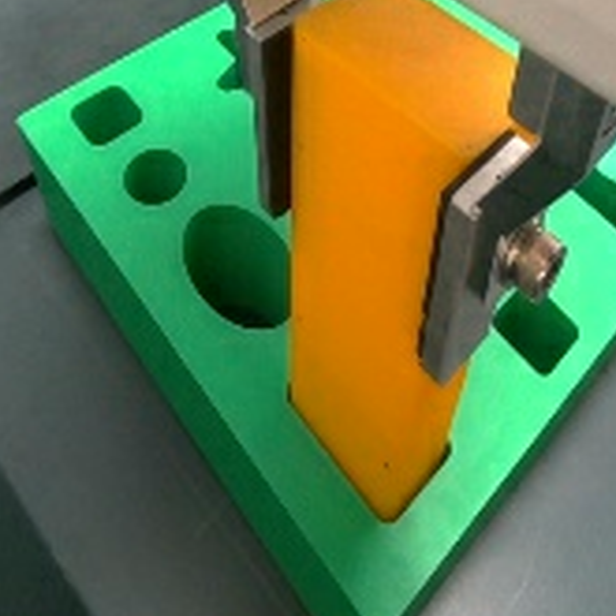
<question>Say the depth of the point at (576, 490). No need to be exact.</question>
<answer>about 25 centimeters</answer>
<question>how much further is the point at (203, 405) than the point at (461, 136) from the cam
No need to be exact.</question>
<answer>about 10 centimeters</answer>
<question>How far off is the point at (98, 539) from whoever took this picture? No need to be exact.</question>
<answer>about 23 centimeters</answer>
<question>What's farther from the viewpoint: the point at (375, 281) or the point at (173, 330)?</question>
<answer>the point at (173, 330)</answer>
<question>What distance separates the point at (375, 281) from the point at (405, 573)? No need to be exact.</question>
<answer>about 7 centimeters</answer>
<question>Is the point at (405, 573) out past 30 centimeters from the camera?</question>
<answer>no</answer>
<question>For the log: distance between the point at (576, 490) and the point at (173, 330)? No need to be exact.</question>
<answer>about 18 centimeters</answer>
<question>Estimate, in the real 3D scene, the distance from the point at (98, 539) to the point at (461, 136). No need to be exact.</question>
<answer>about 19 centimeters</answer>
